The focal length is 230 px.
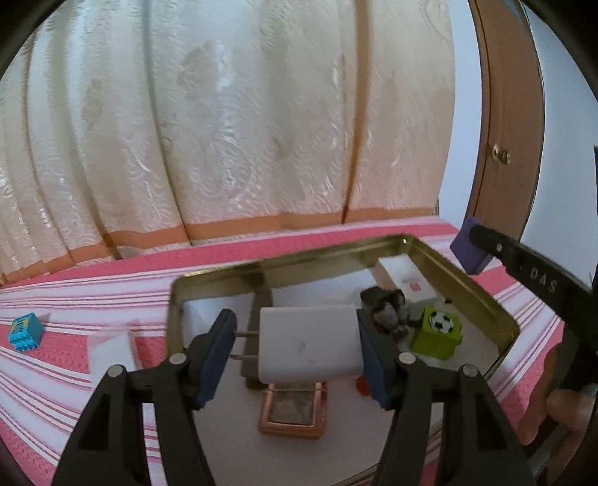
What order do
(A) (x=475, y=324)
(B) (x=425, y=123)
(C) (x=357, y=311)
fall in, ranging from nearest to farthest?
(C) (x=357, y=311), (A) (x=475, y=324), (B) (x=425, y=123)

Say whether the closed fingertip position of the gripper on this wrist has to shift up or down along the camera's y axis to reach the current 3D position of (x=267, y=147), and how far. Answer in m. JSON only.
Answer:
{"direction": "up", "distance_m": 0.185}

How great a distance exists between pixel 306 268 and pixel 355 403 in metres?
0.151

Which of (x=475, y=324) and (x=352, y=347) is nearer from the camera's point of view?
(x=352, y=347)

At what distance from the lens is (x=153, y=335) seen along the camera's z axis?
19.7cm

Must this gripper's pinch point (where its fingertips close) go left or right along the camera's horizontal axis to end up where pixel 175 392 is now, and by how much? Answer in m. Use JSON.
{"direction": "left", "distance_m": 0.037}

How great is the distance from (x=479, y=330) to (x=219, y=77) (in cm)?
43.2

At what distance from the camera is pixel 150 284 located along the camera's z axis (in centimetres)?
26.4

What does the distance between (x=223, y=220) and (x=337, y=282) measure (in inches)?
7.89

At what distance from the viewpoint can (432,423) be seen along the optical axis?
11.8 centimetres

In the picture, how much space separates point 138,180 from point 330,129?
288 mm

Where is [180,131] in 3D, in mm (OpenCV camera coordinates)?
(-153, -171, 253)

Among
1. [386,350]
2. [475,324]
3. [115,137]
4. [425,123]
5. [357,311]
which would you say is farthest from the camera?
[425,123]

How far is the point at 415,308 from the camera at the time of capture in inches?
7.66

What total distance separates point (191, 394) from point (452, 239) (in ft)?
1.561

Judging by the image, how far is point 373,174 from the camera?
352 millimetres

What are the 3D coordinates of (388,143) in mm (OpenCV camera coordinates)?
(161, -188, 325)

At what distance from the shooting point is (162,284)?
266mm

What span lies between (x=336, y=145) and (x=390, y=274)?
210mm

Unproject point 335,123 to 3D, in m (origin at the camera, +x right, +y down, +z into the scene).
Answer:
(0.063, -0.192, 0.289)

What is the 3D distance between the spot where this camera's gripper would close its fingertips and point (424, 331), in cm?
11.8

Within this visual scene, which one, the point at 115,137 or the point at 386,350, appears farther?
the point at 115,137

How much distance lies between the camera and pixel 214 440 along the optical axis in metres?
0.115

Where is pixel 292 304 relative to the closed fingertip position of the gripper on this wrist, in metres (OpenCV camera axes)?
(0.001, 0.016, 0.101)

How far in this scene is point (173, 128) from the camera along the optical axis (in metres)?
0.249

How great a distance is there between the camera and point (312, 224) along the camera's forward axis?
0.393 meters

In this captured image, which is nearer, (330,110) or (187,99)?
(187,99)
